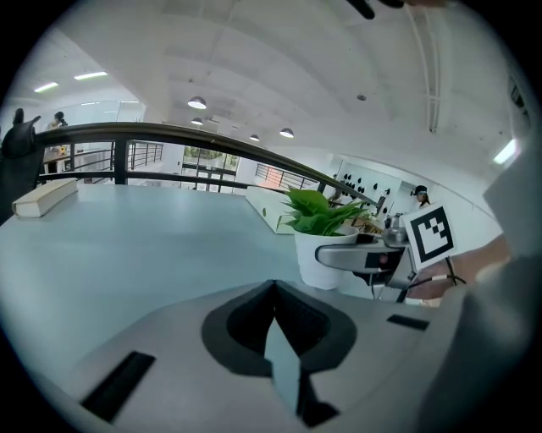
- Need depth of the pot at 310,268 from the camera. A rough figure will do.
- 0.2 m
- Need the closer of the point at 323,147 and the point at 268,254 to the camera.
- the point at 268,254
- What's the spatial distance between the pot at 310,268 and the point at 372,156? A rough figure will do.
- 4.3 m
